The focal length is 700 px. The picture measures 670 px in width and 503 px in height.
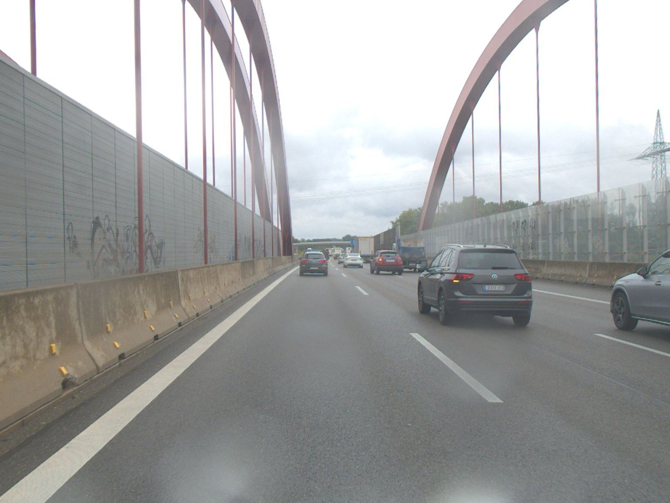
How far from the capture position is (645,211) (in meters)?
29.4

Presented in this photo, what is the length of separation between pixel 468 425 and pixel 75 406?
3.69 meters

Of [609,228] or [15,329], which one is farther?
[609,228]

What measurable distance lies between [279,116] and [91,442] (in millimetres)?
65852

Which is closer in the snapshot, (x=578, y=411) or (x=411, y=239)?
(x=578, y=411)

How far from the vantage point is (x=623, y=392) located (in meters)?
7.76

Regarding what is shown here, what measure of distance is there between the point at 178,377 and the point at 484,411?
12.0ft

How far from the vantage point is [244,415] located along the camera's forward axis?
6456 mm

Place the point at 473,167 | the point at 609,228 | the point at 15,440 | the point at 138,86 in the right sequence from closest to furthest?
1. the point at 15,440
2. the point at 138,86
3. the point at 609,228
4. the point at 473,167

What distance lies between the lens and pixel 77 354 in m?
7.57

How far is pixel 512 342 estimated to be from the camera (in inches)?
468

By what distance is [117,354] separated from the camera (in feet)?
28.8

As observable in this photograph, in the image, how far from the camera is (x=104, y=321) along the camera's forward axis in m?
8.73

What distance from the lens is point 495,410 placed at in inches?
267

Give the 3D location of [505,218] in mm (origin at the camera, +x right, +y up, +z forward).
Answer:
(12367, 2285, 51027)

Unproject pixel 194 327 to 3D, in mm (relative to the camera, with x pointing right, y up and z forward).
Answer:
(-2746, -1419, 13709)

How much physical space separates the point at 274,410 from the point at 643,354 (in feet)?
21.5

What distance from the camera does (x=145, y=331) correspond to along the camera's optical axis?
34.0 ft

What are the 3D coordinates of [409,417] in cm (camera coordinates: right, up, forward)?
(68, -145, 647)

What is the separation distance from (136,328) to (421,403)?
493cm

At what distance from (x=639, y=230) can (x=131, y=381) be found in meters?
26.4

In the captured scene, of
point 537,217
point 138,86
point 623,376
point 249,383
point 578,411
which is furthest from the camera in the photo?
point 537,217

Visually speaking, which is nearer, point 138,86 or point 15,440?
point 15,440
